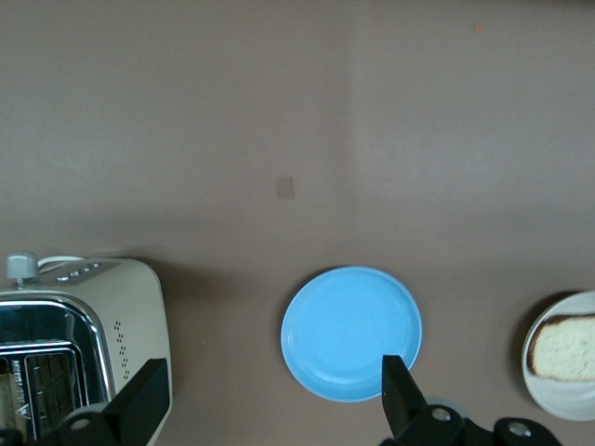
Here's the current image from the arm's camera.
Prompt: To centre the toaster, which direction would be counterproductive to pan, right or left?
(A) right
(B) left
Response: (A) right

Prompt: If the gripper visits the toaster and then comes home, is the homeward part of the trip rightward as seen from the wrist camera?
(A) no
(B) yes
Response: (B) yes

